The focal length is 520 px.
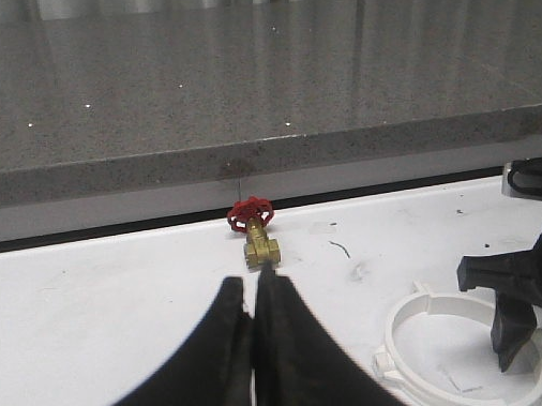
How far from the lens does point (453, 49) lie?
0.811 m

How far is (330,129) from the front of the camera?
1.930 ft

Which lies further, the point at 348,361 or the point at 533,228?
the point at 533,228

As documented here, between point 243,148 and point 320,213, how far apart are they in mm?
123

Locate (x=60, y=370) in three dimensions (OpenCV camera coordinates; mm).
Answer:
(-173, 137, 434)

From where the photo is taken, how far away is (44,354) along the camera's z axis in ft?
1.476

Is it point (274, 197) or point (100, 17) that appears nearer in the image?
point (274, 197)

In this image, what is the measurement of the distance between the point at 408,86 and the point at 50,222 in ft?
1.542

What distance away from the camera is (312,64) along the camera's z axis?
773 millimetres

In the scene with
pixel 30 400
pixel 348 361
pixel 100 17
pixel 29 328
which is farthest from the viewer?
pixel 100 17

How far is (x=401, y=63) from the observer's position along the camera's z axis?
76.5 cm

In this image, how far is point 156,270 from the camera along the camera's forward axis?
1.762 ft

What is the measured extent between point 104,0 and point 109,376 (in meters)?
0.890

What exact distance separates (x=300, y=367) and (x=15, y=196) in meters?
0.535

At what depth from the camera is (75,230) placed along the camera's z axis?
1.942 feet

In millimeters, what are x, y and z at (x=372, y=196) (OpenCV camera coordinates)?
(124, -8, 645)

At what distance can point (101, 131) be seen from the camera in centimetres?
59.9

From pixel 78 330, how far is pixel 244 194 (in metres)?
0.236

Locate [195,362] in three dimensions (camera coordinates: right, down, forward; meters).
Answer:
(-0.011, 0.024, 0.079)

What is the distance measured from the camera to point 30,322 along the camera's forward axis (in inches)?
18.90

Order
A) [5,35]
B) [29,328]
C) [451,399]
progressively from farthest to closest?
[5,35], [29,328], [451,399]

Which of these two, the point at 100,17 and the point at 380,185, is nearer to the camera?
the point at 380,185

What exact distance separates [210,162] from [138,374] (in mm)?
235
